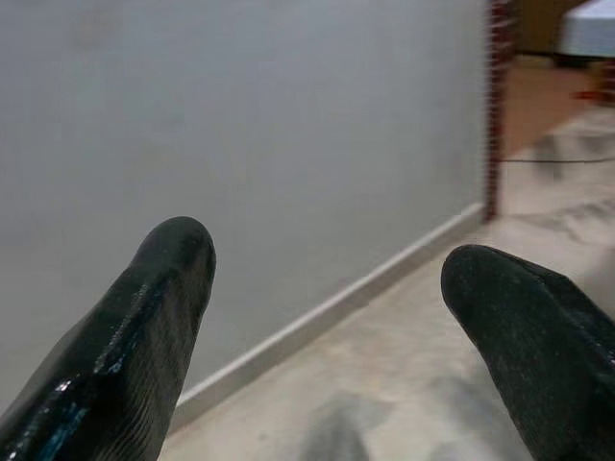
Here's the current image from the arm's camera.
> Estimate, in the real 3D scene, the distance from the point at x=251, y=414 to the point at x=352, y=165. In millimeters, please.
631
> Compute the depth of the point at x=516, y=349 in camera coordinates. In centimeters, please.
7.6
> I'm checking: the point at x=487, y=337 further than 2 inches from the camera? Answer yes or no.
Yes.
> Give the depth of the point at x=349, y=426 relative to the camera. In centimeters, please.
85.6
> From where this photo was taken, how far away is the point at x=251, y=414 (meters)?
0.922
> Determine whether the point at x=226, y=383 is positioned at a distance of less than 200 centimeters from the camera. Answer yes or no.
Yes.
